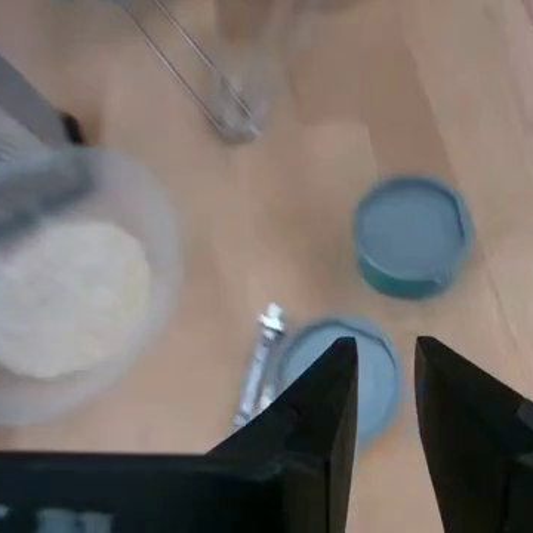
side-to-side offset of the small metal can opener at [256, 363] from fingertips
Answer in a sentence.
Seen from the wrist camera, the small metal can opener at [256, 363] is offset from the fingertips by 5.4 cm to the left.
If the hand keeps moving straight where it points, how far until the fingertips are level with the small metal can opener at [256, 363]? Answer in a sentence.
The remaining forward travel before the fingers are even with the small metal can opener at [256, 363] is 12.6 cm.
